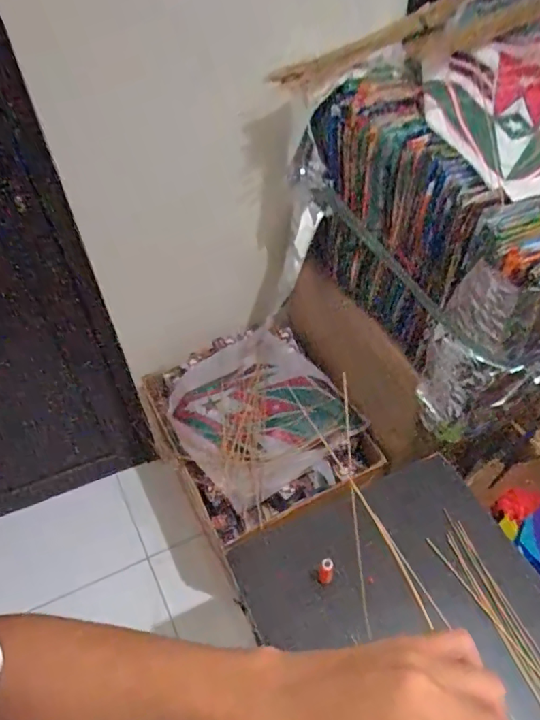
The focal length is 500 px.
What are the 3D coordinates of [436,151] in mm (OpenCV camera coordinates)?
(251, -301, 789)

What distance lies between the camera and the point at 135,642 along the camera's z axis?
0.314m

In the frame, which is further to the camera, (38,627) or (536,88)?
(536,88)

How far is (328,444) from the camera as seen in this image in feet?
3.766

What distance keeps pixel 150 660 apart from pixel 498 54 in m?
1.029

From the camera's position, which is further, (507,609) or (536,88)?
(536,88)

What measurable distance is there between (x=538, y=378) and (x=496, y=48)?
55.8 cm

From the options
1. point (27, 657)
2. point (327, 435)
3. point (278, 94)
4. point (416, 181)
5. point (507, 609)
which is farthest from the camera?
point (327, 435)

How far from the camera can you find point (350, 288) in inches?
43.13

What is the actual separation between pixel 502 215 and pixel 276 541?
2.687 feet

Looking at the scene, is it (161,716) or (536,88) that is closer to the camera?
(161,716)

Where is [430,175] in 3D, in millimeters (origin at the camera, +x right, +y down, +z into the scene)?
(240, -265, 782)

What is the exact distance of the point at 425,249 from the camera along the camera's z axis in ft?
2.826

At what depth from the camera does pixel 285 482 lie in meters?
1.120

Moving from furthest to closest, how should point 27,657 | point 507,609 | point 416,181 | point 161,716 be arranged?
1. point 416,181
2. point 507,609
3. point 27,657
4. point 161,716

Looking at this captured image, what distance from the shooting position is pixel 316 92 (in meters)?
0.971

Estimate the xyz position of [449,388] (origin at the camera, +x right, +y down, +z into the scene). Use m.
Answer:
(0.326, 0.057, 0.891)

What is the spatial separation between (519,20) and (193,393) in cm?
98.4

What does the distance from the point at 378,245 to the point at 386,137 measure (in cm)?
19.9

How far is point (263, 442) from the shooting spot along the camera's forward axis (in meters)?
1.163

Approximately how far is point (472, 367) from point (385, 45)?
63.4 centimetres

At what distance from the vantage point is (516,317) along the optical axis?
71.3cm

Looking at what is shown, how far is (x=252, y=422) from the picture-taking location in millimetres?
1188
